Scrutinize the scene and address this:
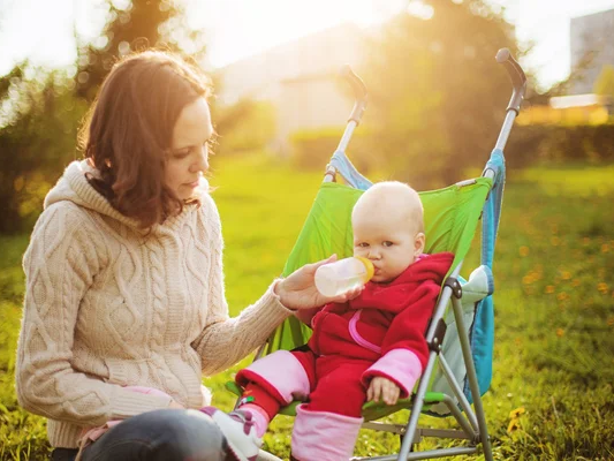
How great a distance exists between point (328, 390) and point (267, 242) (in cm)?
626

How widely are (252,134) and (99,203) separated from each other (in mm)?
23498

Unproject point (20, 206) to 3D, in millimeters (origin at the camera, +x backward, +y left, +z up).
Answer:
(-8588, 3806, 313)

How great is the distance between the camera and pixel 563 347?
4206 mm

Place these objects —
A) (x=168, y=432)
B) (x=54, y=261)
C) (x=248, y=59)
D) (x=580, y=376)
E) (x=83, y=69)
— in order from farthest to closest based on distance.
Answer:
(x=248, y=59), (x=83, y=69), (x=580, y=376), (x=54, y=261), (x=168, y=432)

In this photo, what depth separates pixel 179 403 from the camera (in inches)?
79.1

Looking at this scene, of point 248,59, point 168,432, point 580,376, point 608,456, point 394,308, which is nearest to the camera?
point 168,432

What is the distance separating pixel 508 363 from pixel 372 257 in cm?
216

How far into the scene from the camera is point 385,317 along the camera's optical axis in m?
2.26

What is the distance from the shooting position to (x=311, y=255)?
2.73 m

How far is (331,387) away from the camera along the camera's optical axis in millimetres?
2025

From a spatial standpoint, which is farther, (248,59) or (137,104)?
(248,59)

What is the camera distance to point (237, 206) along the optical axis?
480 inches

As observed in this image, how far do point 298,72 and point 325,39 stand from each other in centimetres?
206

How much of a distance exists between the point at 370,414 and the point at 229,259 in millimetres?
5330

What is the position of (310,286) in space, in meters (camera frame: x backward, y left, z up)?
(-2.31, -0.01, -0.20)

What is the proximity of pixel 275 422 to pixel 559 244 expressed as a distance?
4.91 meters

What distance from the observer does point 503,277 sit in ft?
20.4

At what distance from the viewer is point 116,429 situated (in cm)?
161

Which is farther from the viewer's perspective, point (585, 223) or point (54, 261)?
point (585, 223)

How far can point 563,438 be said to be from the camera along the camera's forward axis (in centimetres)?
291

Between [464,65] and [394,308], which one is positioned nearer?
[394,308]

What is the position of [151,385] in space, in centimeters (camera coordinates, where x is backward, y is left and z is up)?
(-203, 49, -48)
